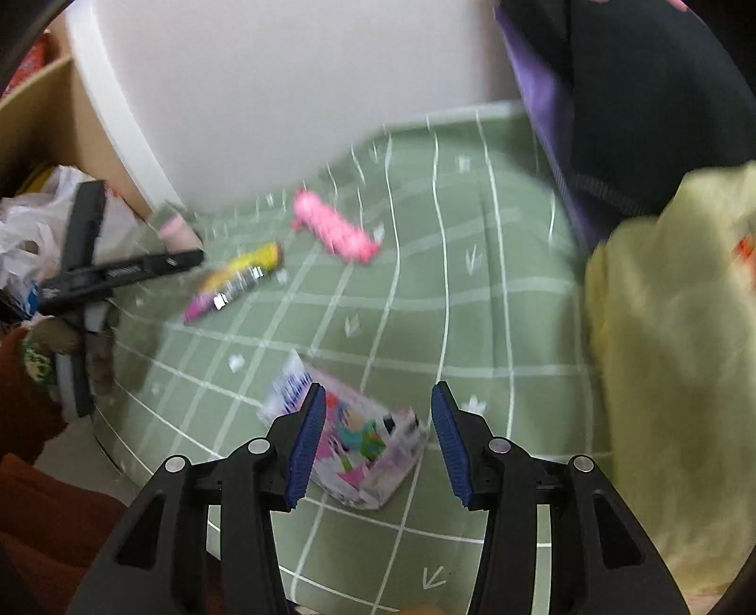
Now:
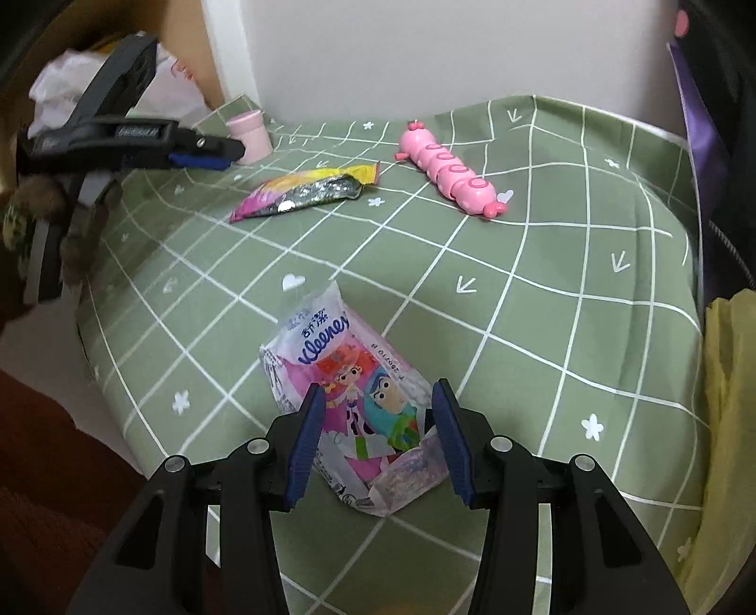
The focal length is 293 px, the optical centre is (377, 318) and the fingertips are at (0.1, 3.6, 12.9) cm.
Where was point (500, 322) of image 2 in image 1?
[383, 345]
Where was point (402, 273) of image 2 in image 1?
[309, 331]
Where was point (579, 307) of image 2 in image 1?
[447, 311]
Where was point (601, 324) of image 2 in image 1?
[466, 320]
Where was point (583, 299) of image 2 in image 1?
[449, 303]
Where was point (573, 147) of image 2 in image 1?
[423, 166]
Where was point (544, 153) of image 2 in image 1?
[398, 187]
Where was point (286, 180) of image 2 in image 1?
[214, 278]
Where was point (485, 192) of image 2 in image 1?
[356, 241]
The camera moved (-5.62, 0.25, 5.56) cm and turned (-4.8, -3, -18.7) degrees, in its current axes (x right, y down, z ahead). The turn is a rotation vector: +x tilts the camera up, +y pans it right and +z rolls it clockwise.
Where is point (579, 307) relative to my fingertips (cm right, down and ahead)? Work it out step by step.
Same point in image 1: (447, 311)
Lens distortion: too large to triangulate
Depth ≈ 14.1 cm
Right of the camera ≈ 11.7 cm
Down from the camera ≈ -0.6 cm
Offset = (right, down, depth) − fingertips = (11.7, -0.6, 14.1) − (0.1, 3.6, 12.9) = (11.6, -4.2, 1.2) cm
If I closed now, would that point be between the fingertips? no
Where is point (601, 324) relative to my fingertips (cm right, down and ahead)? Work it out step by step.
Same point in image 1: (466, 320)
Lens distortion: too large to triangulate
Depth ≈ 12.8 cm
Right of the camera ≈ 12.4 cm
Down from the camera ≈ 0.3 cm
Offset = (right, down, depth) − fingertips = (12.4, 0.3, 12.8) − (0.1, 3.6, 12.9) = (12.3, -3.3, -0.1) cm
If I closed now, would that point be between the fingertips? no
